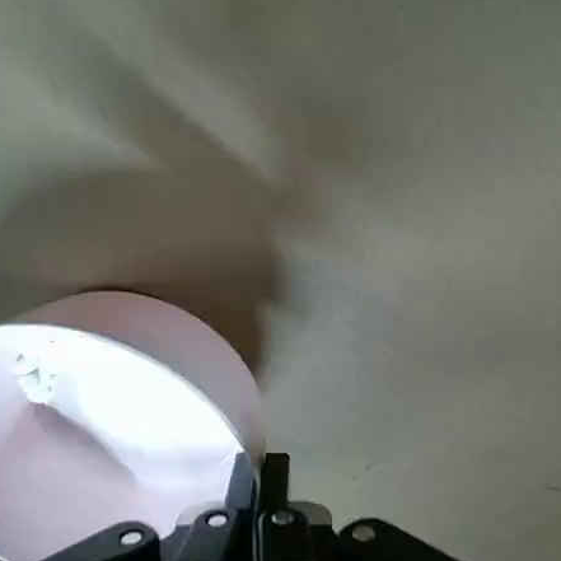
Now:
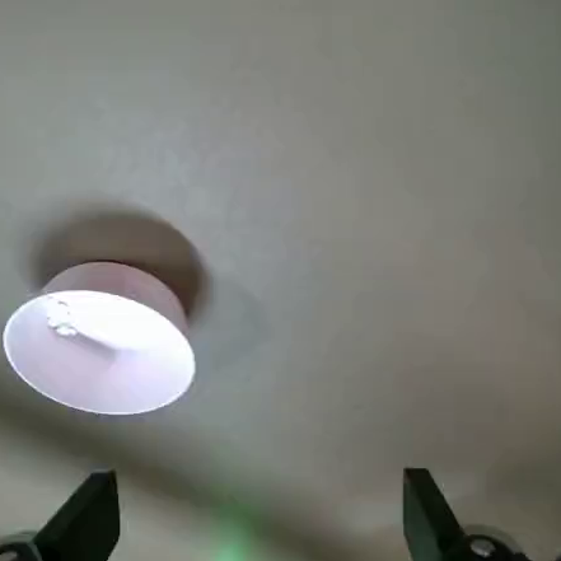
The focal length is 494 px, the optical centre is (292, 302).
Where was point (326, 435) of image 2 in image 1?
[502, 534]
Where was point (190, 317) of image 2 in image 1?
[267, 372]
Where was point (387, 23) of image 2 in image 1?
out of view
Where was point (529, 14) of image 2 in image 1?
out of view
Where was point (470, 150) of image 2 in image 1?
out of view
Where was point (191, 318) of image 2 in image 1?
[269, 374]
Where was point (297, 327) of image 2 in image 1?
[462, 368]
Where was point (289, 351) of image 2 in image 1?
[446, 412]
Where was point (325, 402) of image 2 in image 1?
[504, 486]
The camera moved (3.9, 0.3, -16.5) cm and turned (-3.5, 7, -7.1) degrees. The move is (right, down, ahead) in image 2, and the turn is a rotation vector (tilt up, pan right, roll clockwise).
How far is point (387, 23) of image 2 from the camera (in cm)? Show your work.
Match in image 1: out of view, so can't triangulate
Estimated depth: about 24.0 cm
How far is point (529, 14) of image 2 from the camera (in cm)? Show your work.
Match in image 1: out of view, so can't triangulate
Estimated depth: about 23.9 cm
